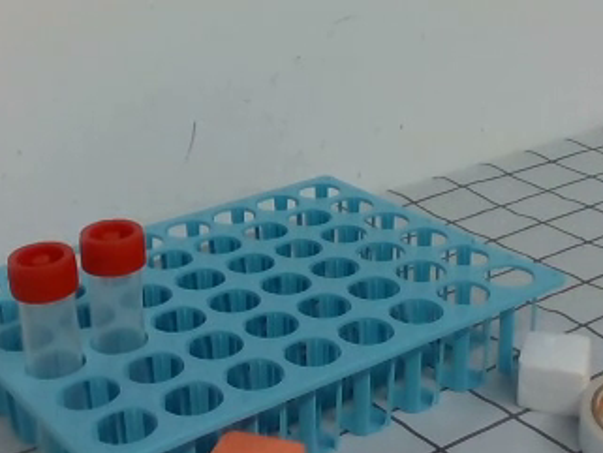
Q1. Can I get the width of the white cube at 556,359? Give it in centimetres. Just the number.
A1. 3.5

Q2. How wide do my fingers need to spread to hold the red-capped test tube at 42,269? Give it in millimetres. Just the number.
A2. 24

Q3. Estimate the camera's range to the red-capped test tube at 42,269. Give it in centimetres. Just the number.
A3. 49.1

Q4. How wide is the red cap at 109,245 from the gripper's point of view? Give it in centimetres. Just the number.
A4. 2.9

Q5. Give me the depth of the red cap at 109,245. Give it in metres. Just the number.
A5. 0.513

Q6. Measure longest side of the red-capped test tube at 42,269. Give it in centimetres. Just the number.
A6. 6.0

